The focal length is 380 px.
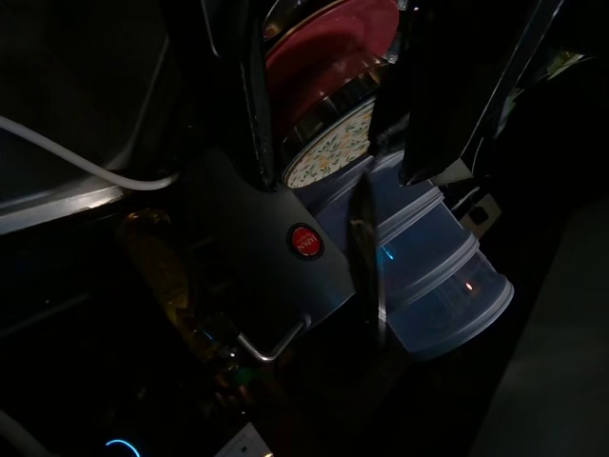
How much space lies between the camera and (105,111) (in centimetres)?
40.2

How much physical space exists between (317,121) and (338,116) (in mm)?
22

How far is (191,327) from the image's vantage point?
49.9 centimetres

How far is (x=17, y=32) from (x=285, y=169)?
33.0 centimetres

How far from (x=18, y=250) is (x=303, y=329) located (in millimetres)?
335

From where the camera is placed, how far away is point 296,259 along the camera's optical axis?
44.0 cm

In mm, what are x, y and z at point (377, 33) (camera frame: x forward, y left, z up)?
(416, -82, 224)

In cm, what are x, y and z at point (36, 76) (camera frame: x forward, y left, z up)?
(41.5, 29.8, 17.6)

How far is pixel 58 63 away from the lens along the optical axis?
0.41 m

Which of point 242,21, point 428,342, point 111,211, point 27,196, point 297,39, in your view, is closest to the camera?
point 242,21

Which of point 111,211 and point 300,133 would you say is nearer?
point 300,133

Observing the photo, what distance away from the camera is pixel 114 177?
0.42 metres

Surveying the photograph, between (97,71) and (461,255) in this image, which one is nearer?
(97,71)

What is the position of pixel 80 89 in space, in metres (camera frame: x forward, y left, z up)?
(0.405, 0.244, 0.158)

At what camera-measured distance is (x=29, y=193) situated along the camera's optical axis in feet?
1.30

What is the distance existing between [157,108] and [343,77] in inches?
7.34

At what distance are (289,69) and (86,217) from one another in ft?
0.99

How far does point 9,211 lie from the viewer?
1.266 ft

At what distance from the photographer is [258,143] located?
0.08 metres

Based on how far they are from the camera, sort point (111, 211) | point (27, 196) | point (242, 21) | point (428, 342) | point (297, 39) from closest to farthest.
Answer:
point (242, 21)
point (297, 39)
point (27, 196)
point (111, 211)
point (428, 342)

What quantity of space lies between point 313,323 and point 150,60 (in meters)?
0.31

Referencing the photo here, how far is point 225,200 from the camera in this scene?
1.471ft

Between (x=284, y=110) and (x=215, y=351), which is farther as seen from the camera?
(x=215, y=351)
